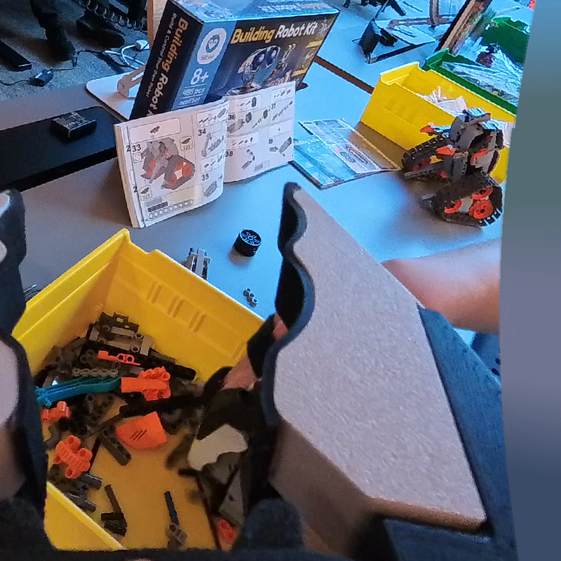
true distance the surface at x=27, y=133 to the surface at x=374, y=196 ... 56 cm
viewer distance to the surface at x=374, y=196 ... 90 cm
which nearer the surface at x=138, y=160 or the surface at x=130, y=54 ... the surface at x=138, y=160
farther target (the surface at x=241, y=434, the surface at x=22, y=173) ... the surface at x=22, y=173
